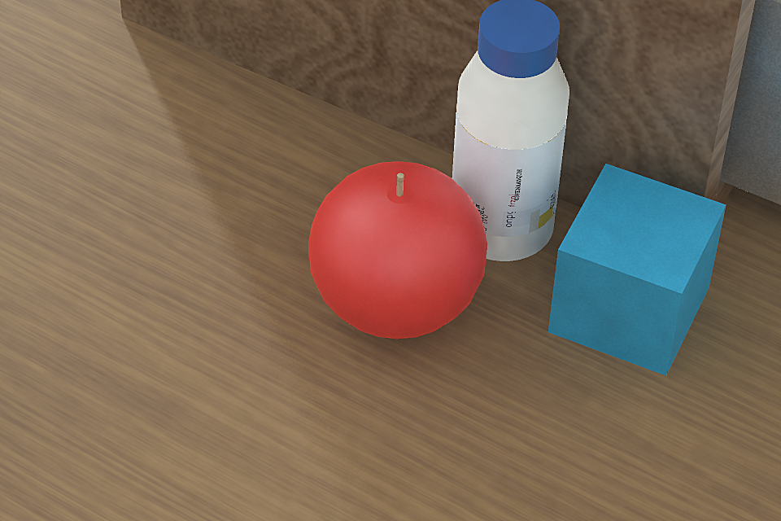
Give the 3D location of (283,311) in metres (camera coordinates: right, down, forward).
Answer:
(-0.042, 0.020, 0.853)

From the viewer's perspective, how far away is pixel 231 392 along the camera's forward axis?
0.826 meters

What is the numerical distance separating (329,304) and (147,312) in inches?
3.04

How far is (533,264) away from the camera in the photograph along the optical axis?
2.860 ft

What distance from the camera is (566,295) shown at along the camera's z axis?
32.59 inches

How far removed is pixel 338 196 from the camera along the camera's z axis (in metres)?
0.818

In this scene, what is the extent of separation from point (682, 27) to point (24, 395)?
11.18 inches

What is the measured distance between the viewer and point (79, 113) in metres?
0.922

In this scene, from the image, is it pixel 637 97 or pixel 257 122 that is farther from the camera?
pixel 257 122

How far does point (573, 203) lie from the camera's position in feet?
2.930

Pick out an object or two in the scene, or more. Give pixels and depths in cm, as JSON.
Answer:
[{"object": "bottle", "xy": [512, 127], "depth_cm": 81.4}]

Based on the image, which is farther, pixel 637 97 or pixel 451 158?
pixel 451 158

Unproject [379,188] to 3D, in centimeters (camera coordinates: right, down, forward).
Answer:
(-0.4, -2.7, 81.2)

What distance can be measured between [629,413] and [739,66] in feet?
0.453

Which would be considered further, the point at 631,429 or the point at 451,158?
the point at 451,158

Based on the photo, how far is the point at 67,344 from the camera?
0.840 metres

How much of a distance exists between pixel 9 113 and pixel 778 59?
326 mm

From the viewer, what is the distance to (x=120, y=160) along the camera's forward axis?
2.967 ft
